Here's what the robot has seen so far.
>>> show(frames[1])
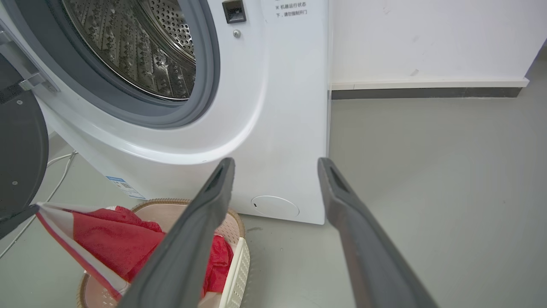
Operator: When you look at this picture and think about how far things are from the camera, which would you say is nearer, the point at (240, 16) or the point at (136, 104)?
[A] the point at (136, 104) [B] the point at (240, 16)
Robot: [B] the point at (240, 16)
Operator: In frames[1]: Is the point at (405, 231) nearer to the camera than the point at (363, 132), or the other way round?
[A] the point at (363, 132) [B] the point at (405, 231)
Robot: [B] the point at (405, 231)
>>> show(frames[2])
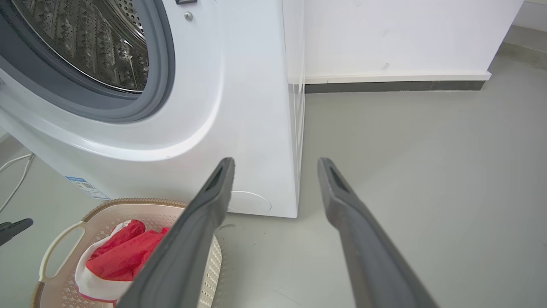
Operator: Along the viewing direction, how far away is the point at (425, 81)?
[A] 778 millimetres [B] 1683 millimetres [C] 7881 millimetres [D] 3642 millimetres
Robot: [A] 778 millimetres
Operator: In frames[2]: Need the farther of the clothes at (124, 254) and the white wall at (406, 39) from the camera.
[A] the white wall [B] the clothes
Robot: [A] the white wall
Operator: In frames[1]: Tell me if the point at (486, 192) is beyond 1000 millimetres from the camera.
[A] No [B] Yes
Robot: [A] No
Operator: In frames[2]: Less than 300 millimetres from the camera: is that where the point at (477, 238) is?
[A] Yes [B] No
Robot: [B] No
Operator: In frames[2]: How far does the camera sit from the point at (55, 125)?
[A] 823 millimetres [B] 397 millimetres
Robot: [B] 397 millimetres
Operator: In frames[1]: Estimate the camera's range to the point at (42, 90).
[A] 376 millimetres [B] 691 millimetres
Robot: [A] 376 millimetres
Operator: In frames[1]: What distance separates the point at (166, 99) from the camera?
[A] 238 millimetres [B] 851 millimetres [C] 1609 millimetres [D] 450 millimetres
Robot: [D] 450 millimetres
